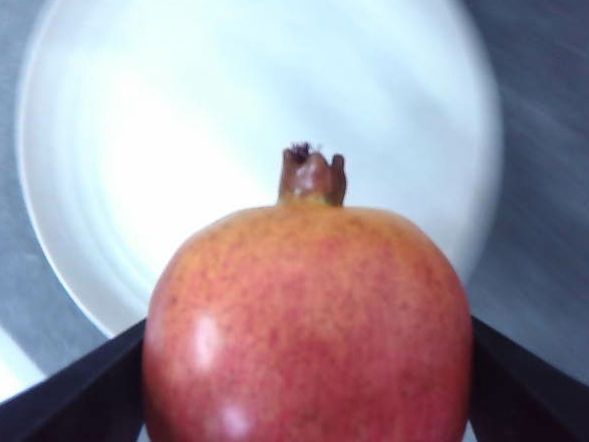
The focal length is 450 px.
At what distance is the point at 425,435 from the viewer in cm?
7.7

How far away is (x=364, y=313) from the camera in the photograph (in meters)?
0.08

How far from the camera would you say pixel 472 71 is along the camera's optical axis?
184mm

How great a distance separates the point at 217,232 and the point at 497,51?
0.495ft

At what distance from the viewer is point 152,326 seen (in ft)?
0.29

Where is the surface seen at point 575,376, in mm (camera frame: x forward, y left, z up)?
(184, -115, -64)

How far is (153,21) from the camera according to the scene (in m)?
0.21

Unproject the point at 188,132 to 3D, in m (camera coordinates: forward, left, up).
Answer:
(0.212, 0.049, 0.041)

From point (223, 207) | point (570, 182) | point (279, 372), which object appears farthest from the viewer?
point (223, 207)

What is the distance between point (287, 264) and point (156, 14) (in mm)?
178

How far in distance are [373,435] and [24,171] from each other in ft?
0.67

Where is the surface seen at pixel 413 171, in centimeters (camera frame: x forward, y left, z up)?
(19.1, -5.1, 2.1)

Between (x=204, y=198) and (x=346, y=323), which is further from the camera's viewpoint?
(x=204, y=198)

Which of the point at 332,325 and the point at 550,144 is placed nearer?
the point at 332,325

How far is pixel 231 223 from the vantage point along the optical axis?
9.1 centimetres

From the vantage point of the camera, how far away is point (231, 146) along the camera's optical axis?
8.18 inches

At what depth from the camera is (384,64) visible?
7.50 inches

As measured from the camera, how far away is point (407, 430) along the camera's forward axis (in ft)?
0.25

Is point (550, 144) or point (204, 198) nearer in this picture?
point (550, 144)

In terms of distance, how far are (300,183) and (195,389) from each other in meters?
0.05

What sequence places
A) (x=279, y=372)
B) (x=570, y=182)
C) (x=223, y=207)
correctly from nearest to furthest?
(x=279, y=372)
(x=570, y=182)
(x=223, y=207)

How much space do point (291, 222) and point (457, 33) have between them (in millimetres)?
141

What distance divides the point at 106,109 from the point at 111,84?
12 millimetres
